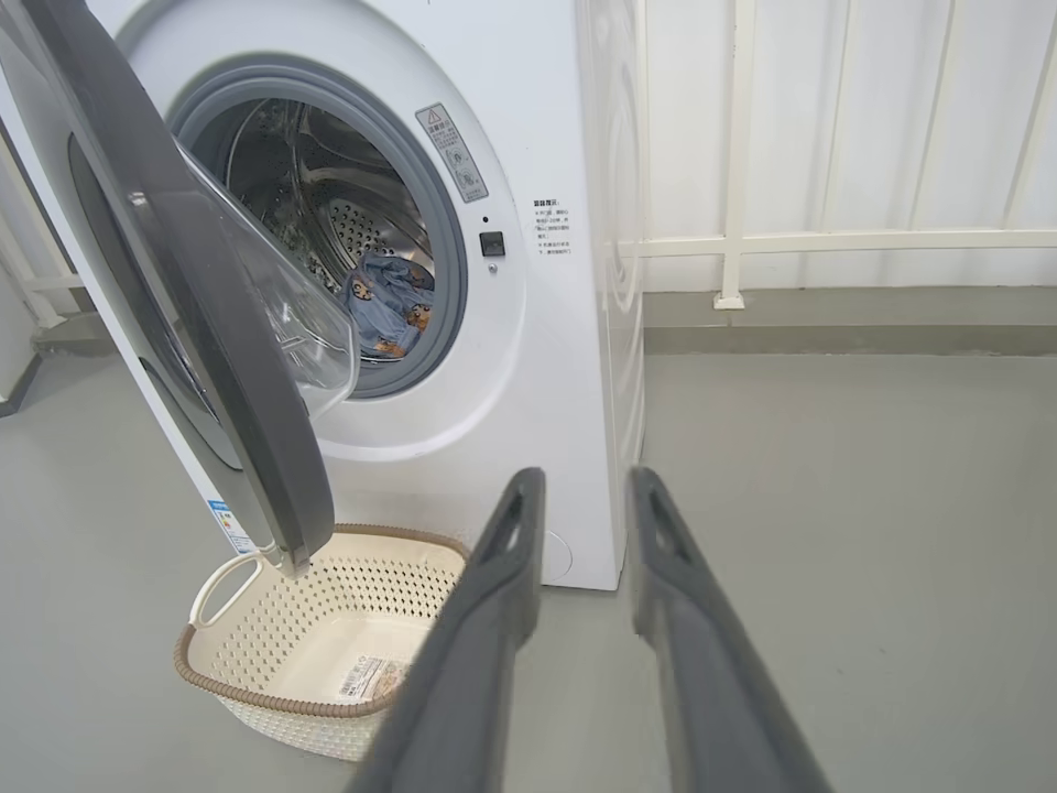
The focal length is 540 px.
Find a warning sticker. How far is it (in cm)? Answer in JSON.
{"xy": [433, 117], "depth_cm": 42.6}
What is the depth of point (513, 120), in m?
0.40
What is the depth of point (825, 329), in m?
1.13
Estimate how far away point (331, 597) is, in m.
0.67
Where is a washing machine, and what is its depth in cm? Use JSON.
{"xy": [379, 133], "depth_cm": 44.3}
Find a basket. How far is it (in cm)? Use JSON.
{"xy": [301, 653], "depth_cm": 64.1}
